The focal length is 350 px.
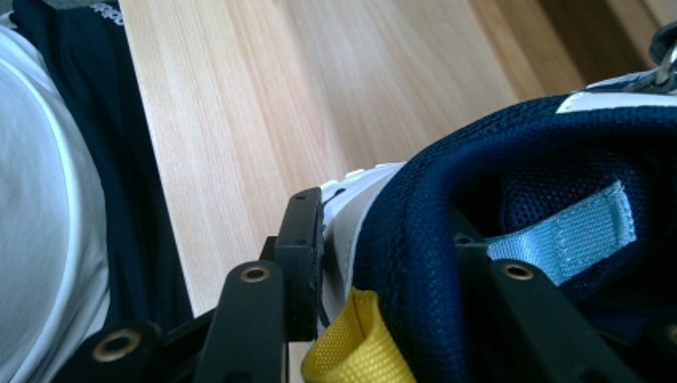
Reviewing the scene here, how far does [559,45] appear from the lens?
0.351 m

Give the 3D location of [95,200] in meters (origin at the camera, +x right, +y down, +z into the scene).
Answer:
(-0.192, 0.007, 0.272)

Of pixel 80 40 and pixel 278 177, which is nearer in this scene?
pixel 278 177

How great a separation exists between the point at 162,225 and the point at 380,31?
0.262m

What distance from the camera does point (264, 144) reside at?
0.270 metres

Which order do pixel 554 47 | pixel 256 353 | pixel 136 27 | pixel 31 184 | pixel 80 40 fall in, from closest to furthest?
pixel 256 353 → pixel 31 184 → pixel 136 27 → pixel 80 40 → pixel 554 47

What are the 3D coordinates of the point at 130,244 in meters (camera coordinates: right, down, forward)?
(-0.170, 0.044, 0.282)

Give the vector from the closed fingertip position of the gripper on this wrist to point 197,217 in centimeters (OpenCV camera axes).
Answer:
(-10.9, 1.2, 13.4)

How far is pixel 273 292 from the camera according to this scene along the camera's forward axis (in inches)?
2.55

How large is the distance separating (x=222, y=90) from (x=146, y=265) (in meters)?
0.157

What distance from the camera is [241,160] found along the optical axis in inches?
10.36

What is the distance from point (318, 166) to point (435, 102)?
123mm

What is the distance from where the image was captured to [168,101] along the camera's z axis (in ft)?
0.874

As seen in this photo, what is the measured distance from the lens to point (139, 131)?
0.306 meters

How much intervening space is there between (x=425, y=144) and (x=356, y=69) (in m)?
0.089

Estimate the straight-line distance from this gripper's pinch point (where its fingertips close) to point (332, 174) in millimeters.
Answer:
161

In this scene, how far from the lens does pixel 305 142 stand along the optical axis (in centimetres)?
27.6

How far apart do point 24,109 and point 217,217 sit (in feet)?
0.533

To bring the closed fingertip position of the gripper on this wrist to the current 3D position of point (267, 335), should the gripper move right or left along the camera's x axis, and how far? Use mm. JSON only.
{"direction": "left", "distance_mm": 20}

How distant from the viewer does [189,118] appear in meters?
0.265

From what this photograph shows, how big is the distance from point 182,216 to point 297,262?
0.639 feet

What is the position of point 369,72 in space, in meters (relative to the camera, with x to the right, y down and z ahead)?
(0.028, -0.104, 0.305)

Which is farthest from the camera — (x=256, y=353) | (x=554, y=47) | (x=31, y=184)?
(x=554, y=47)

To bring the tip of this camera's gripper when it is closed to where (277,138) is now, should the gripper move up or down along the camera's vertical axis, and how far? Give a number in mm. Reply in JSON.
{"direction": "up", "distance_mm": 48}

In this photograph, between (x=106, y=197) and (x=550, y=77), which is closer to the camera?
(x=106, y=197)

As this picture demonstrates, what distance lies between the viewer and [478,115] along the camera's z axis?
1.023 feet

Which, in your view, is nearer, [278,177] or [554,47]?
[278,177]
